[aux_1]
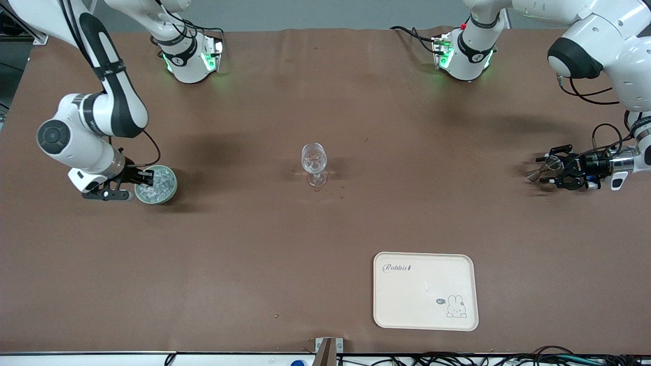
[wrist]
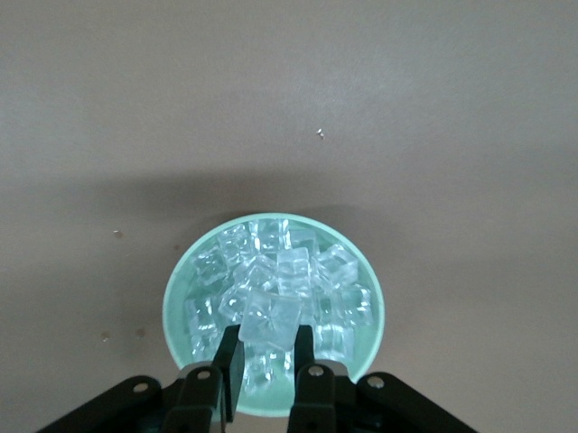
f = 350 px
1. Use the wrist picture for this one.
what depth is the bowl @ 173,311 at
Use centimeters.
21.6
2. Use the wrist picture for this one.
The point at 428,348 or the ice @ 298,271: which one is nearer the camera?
ice @ 298,271
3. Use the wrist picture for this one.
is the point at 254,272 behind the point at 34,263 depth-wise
No
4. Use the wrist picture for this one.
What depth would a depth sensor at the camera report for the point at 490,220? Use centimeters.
25.5
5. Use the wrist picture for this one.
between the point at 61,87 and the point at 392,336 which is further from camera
point at 392,336
